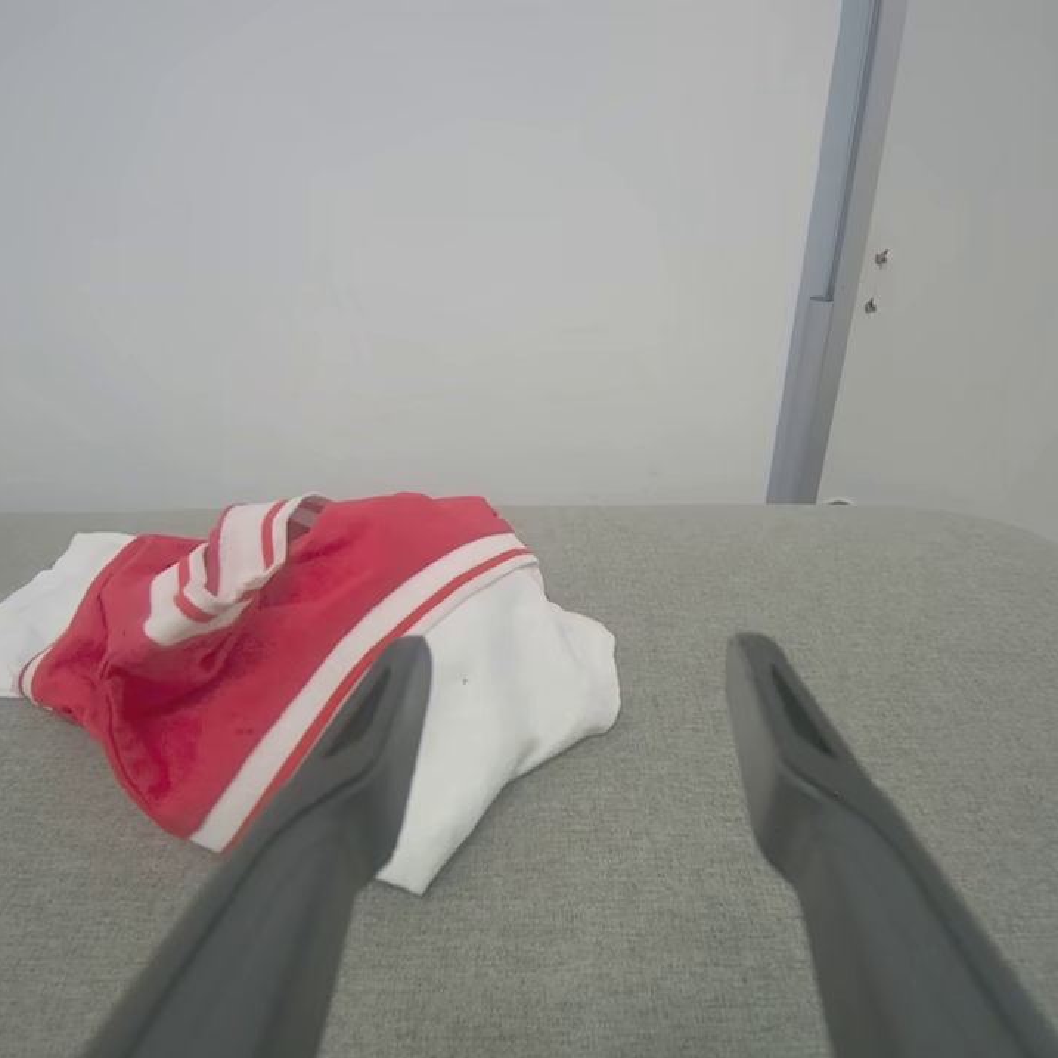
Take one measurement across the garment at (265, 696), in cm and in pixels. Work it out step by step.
Actual size: about 16.0 cm
Edge pixels: (140, 806), (486, 504)
Size in pixels = sqrt((486 - 140)^2 + (806 - 504)^2) = 459 px
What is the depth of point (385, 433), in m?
0.61
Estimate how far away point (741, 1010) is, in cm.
18.9
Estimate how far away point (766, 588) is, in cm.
36.1
